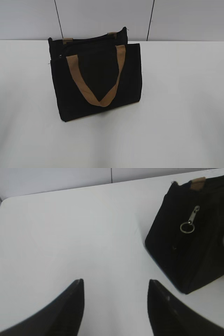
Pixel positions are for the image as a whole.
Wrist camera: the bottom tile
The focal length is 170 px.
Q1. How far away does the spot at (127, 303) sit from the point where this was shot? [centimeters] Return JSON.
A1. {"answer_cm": 33.2}

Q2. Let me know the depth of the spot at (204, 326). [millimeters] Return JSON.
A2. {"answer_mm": 67}

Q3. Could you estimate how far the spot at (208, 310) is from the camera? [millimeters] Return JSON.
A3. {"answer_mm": 320}

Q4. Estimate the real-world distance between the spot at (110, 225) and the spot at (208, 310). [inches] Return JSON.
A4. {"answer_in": 11.3}

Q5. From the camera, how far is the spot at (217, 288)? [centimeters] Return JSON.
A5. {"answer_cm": 34.5}

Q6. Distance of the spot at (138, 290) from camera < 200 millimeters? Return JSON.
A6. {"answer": false}

